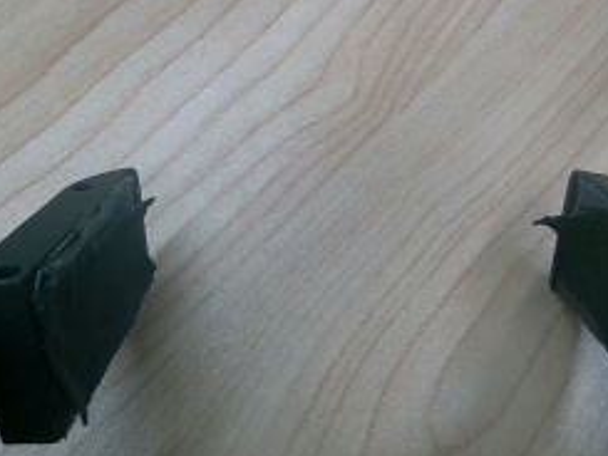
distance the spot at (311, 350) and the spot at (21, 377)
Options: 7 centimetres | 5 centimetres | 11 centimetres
5 centimetres
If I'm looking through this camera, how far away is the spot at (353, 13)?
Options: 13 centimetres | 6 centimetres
13 centimetres
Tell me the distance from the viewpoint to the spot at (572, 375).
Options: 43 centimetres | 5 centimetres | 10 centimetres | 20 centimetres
10 centimetres
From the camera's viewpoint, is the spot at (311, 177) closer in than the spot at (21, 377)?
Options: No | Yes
No
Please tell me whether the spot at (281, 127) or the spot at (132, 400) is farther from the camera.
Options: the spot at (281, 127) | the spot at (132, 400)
the spot at (281, 127)
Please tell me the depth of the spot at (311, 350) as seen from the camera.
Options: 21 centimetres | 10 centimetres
10 centimetres
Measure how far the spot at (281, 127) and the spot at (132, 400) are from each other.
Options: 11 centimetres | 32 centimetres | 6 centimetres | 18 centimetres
6 centimetres
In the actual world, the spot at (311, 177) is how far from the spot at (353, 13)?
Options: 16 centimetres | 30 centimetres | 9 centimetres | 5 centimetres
5 centimetres
